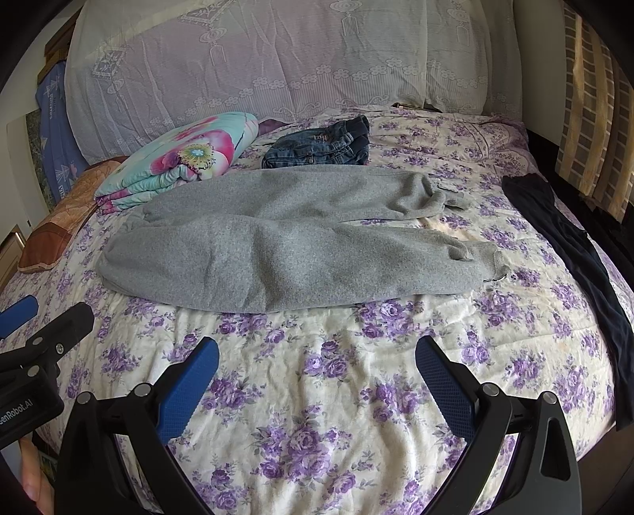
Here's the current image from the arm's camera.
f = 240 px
[request] Which is at less depth: the point at x=237, y=218 or the point at x=137, y=157?
[reply] The point at x=237, y=218
[request] What distance separates the point at x=131, y=210 from the camera? Round it.
[reply] 19 inches
[request] dist the point at x=131, y=210 to the point at x=171, y=295? Round it.
[reply] 17 inches
[request] The point at x=198, y=235 — depth? Round it.
[reply] 11 inches
[request] What is the depth value of the point at x=292, y=318? Round it.
[reply] 10 inches
[request] Has the point at x=424, y=99 got more than 40 inches of space between it and the camera? (yes/no)
[reply] No
[request] How far is it from the point at x=137, y=157 over to the point at x=198, y=235? Round it.
[reply] 22 inches
[request] From this vantage point, how far off is the point at x=171, y=295? Round it.
[reply] 11 inches
